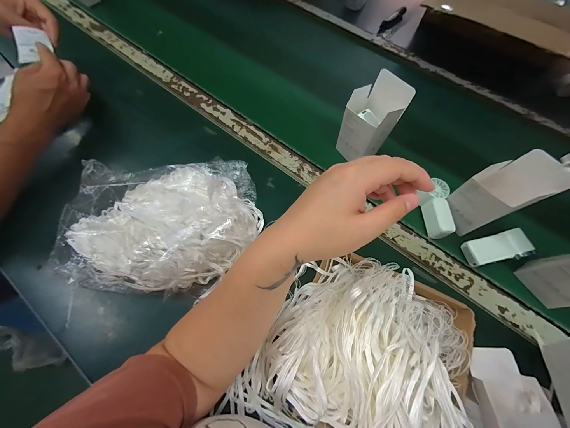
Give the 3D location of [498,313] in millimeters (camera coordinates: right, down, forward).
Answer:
(307, 143, 353)

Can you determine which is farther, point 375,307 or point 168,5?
point 168,5

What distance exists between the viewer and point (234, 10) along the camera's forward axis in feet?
2.236

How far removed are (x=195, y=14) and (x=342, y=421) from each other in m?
0.906

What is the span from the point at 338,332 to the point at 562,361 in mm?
248

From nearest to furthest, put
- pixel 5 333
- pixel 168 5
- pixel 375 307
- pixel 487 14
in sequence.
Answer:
pixel 375 307
pixel 487 14
pixel 168 5
pixel 5 333

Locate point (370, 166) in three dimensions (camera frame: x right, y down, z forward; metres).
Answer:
(0.061, -0.034, 0.175)

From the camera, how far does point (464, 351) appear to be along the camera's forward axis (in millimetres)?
287

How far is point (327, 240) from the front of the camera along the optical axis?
180mm

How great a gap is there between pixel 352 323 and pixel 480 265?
0.828 feet

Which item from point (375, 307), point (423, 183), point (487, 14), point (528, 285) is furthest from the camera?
point (487, 14)

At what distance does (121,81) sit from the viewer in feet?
1.730

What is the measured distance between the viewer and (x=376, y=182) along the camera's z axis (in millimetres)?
175

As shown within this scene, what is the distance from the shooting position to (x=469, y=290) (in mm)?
364

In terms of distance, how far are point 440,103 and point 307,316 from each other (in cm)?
73.2

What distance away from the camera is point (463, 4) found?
1.736ft

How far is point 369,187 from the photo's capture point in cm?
17.4

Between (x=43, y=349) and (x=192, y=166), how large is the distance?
3.305 ft

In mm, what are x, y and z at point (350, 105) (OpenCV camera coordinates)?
(103, -170, 385)

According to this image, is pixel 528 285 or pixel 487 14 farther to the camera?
pixel 487 14

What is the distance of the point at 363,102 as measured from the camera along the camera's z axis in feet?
1.292

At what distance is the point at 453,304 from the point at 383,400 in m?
0.158

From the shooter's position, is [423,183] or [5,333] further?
[5,333]
